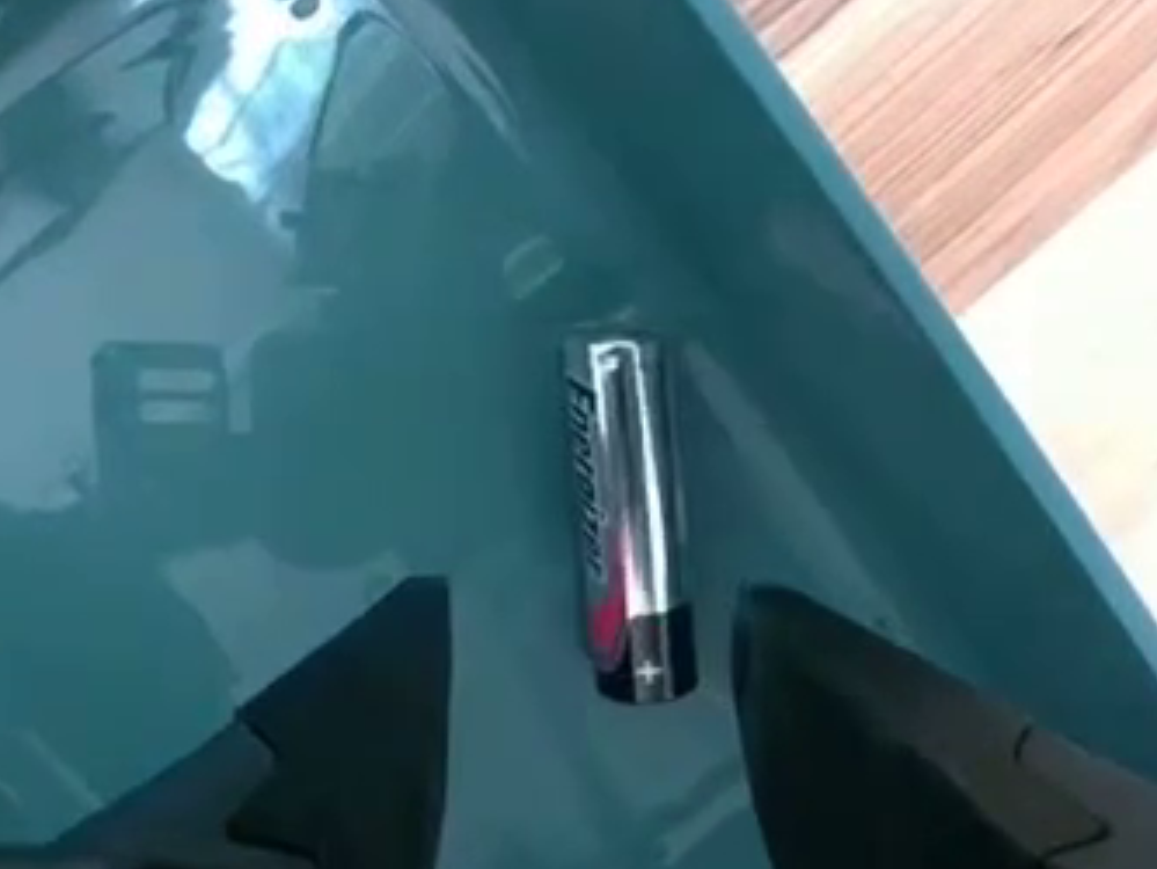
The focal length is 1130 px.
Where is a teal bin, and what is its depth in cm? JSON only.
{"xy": [15, 182], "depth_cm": 14.8}
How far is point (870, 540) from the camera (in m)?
0.150
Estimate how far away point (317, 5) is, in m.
0.145
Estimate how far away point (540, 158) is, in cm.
14.7
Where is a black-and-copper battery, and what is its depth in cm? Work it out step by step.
Location: (634, 575)
Opposite edges: (616, 332), (643, 703)
Span in the image = sqrt((643 - 616)^2 + (703 - 332)^2) = 372 px
Real span ≈ 4.7 cm
Distance from the camera = focal length * real span / span in the image = 1130 * 4.7 / 372 = 14.3 cm
